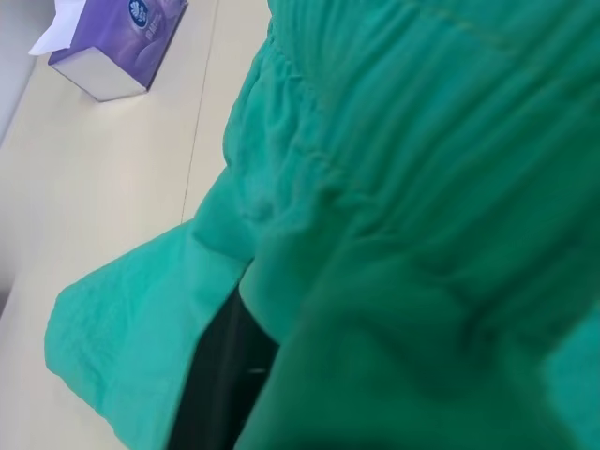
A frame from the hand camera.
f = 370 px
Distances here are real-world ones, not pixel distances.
Prompt: Give an estimate of the distance between the spot at pixel (73,108) and the spot at pixel (23,392). A rough figure will do.
Response: Looks like 0.34 metres.

Prompt: Give an estimate of the distance between the spot at pixel (524,92) and the spot at pixel (467,350). A rough figure will do.
Response: Looks like 0.06 metres.

Prompt: Give an estimate of the distance between the spot at pixel (586,297) and the spot at pixel (67,180). A rough figure will do.
Response: Looks like 0.45 metres.

Prompt: From where this photo was taken, how far away is the spot at pixel (67,180)? A rough figure will do.
Response: 0.39 metres, roughly.

Prompt: Camera distance of the spot at pixel (23,392)? A rough figure will do.
Response: 0.27 metres or so.

Prompt: What's farther from the viewpoint: the spot at pixel (73,108) or the spot at pixel (459,204)?
Response: It's the spot at pixel (73,108).

